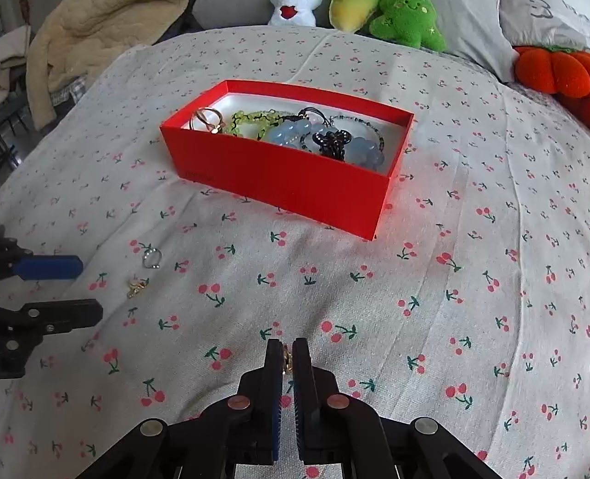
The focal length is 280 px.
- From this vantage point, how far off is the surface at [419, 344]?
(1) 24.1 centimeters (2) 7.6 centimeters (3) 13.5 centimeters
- 3
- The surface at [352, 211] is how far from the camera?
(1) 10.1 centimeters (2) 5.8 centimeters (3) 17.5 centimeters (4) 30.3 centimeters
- 3
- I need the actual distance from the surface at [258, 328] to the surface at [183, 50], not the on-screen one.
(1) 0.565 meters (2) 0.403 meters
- 1
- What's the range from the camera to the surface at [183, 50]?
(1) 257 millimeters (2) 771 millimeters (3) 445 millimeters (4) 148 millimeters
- 3
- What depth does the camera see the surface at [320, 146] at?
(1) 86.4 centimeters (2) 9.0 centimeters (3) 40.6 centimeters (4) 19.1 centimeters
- 4
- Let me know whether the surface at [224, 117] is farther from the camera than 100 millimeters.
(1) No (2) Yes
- 2
